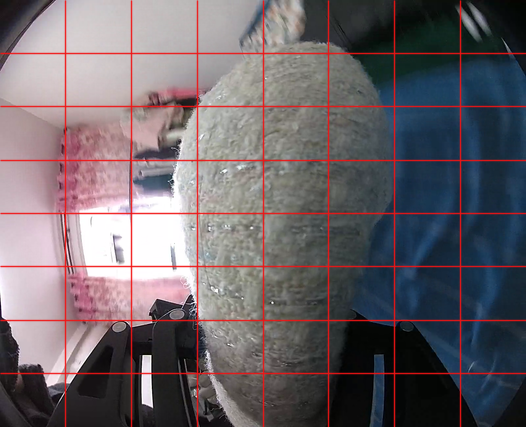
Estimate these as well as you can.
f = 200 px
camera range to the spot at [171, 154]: 1.62 m.
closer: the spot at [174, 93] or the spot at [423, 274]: The spot at [423, 274].
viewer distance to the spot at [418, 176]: 0.19 m.
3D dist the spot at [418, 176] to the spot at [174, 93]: 2.07 m.
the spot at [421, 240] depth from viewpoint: 0.19 m.
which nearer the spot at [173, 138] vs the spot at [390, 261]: The spot at [390, 261].
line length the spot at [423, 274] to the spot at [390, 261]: 0.06 m.
